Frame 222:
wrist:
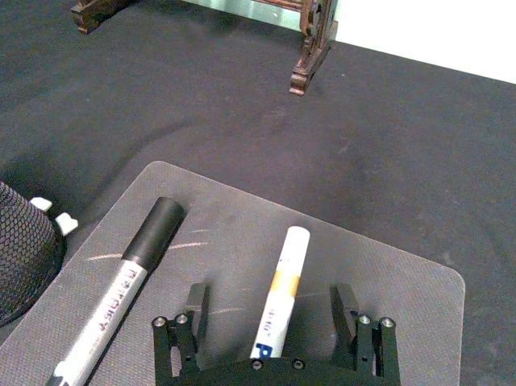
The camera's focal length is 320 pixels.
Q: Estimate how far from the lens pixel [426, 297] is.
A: 18.5 cm
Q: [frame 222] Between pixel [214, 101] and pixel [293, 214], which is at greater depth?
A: pixel [214, 101]
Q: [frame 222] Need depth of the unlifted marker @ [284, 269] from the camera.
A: 18.1 cm
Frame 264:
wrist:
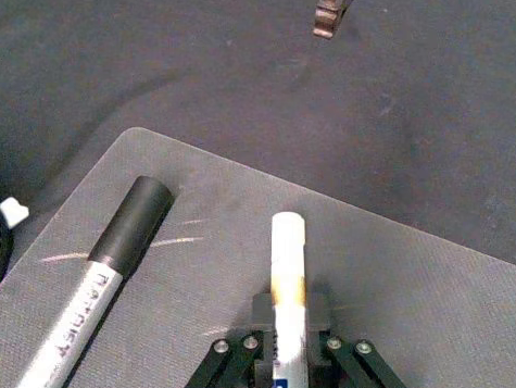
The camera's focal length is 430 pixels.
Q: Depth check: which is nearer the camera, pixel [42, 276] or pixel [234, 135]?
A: pixel [42, 276]
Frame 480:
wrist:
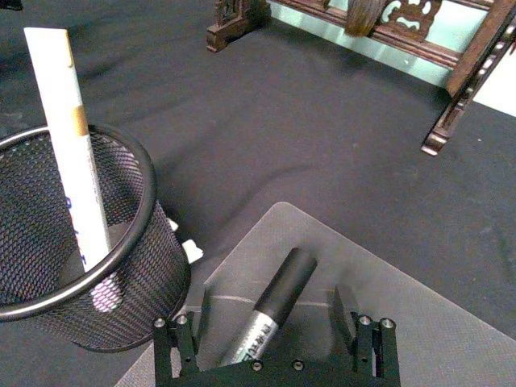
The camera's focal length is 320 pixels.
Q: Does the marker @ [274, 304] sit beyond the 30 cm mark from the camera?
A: no
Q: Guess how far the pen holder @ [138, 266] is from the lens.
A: 13.1 cm
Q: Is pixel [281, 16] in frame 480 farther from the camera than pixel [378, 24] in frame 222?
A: yes
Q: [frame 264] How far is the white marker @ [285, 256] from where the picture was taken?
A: 19.0 cm
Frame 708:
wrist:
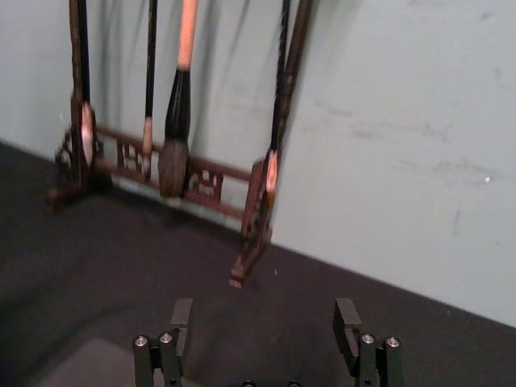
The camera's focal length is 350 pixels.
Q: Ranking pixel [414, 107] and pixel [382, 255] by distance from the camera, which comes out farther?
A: pixel [382, 255]
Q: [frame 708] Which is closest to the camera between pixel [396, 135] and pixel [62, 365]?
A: pixel [62, 365]
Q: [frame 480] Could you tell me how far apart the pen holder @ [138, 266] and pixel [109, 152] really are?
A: 6.0 cm
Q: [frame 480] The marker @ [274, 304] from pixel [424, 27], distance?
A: 24.9 cm
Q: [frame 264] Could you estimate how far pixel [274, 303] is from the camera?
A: 16.2 cm
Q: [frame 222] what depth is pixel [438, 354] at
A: 16.9 cm
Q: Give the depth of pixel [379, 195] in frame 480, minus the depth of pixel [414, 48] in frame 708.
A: -7.3 cm
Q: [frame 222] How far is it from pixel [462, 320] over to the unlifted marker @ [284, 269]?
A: 10.5 cm
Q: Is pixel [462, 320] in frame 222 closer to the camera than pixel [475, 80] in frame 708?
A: yes
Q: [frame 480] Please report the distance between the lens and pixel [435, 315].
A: 19.1 cm
